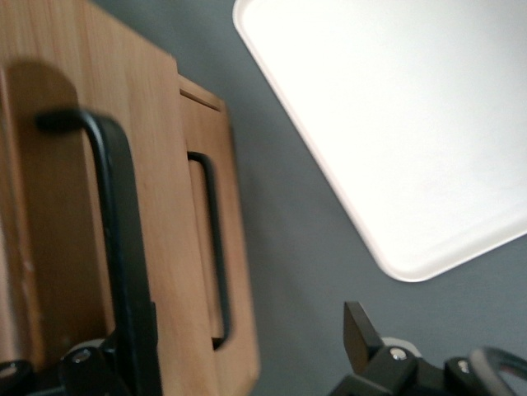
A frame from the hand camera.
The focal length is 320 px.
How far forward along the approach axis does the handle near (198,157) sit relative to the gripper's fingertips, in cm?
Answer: ~13 centimetres
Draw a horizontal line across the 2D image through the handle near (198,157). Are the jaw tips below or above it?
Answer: below
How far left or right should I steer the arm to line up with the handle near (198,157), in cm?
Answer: 5 centimetres to the left
